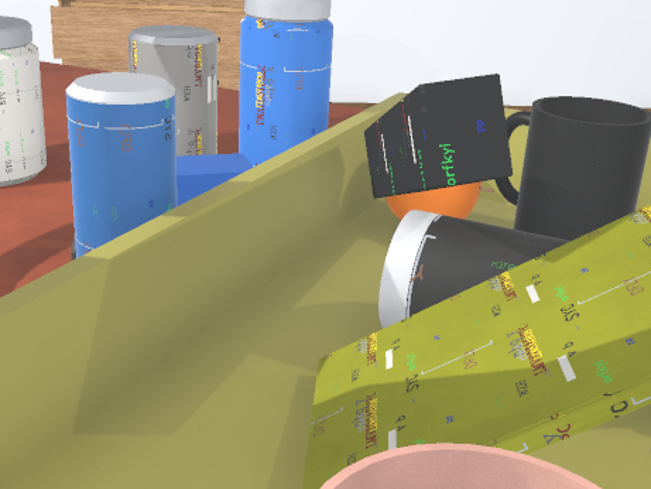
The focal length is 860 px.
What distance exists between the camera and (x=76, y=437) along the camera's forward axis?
0.371 meters

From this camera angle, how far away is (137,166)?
0.415 metres

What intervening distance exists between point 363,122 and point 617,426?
29.2 centimetres

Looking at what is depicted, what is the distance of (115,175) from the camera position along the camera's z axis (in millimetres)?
414

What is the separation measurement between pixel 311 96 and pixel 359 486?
425 mm

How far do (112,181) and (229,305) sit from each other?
10.6 cm

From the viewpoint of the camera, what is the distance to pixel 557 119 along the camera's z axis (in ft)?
1.765

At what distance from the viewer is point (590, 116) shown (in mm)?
597

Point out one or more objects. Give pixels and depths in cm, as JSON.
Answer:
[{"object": "book", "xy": [550, 342], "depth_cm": 33.0}, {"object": "box", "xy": [439, 137], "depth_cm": 38.0}]

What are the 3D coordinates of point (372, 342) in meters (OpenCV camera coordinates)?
(0.022, 0.047, 0.413)

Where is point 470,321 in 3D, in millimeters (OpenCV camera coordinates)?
(64, 34, 380)

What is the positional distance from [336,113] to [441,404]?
2.100 feet

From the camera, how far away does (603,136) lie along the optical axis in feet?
1.734

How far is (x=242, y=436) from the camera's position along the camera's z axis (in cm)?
37.9

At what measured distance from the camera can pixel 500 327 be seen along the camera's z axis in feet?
1.185
